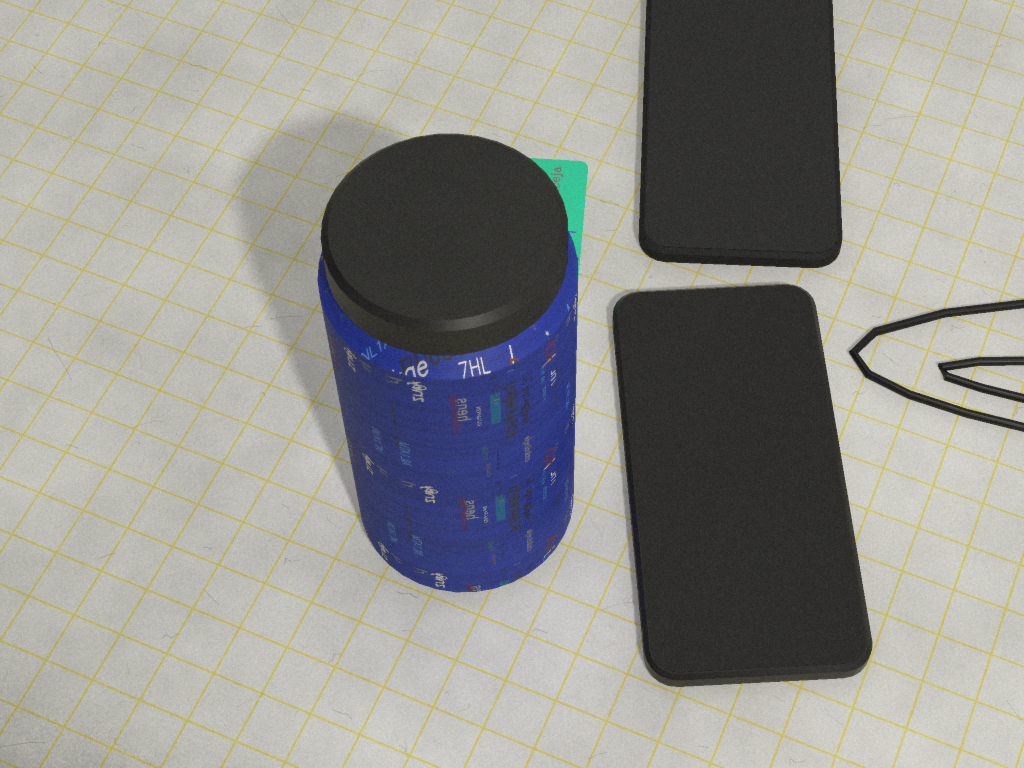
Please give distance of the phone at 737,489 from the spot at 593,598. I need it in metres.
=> 0.059
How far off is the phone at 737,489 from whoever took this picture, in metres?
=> 0.584
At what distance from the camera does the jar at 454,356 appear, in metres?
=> 0.462
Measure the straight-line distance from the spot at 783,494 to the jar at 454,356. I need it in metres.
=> 0.164
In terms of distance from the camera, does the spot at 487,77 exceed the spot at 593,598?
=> yes
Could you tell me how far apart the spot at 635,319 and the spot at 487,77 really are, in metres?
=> 0.129
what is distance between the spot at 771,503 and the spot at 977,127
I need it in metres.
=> 0.186
